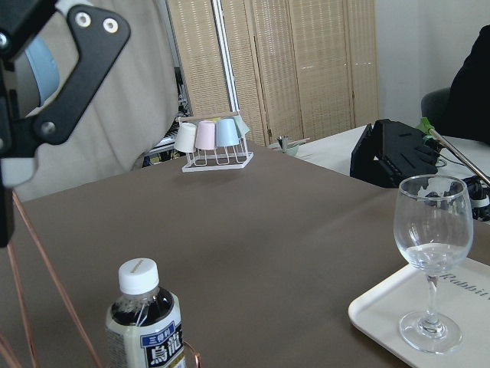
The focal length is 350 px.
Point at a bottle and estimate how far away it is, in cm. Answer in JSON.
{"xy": [142, 323], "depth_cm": 31.0}
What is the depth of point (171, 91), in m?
1.977
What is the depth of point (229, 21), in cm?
176.8
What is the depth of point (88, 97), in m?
0.158
